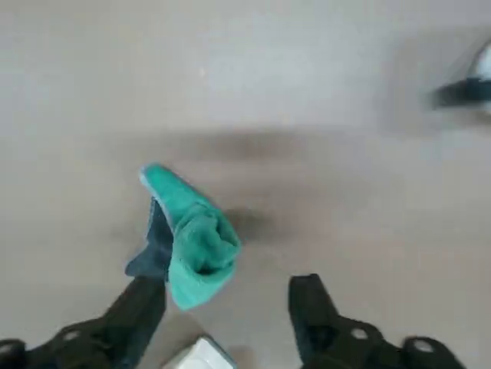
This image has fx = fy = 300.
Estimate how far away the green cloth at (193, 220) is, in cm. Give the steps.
Physical size ≈ 12.1 cm
Opposite edges: (182, 180), (213, 295)
Size in the image = √((213 - 182)² + (295 - 180)²) = 119 px
Distance from the camera = focal length · physical size / size in the image = 300 · 12.1 / 119 = 30.5 cm
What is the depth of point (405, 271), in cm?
32.5
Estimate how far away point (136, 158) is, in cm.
30.3
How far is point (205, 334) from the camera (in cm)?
36.0
